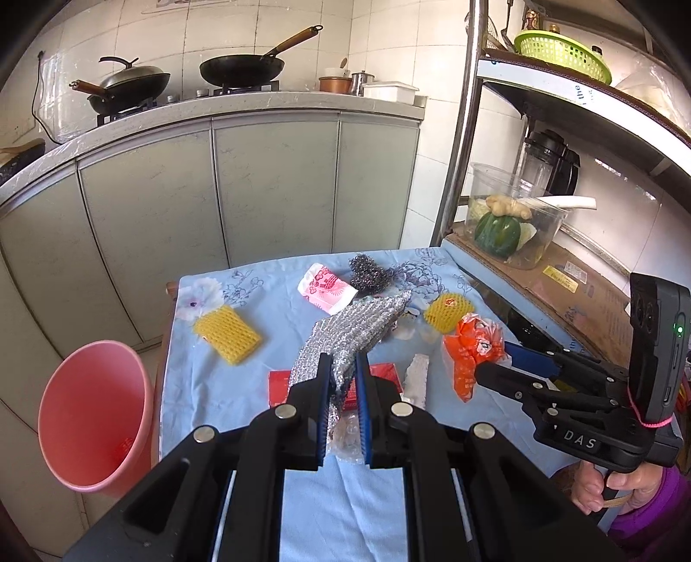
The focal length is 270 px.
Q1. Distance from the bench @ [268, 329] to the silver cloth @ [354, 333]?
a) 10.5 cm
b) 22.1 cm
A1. b

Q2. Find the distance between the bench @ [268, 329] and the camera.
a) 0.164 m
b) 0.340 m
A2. b

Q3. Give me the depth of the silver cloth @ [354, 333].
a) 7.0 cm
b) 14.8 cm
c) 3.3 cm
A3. b

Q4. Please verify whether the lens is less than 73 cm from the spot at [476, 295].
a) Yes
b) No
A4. a

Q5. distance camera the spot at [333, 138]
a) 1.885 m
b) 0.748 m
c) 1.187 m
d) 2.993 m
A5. b

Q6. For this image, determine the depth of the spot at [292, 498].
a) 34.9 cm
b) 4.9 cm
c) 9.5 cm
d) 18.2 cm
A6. d

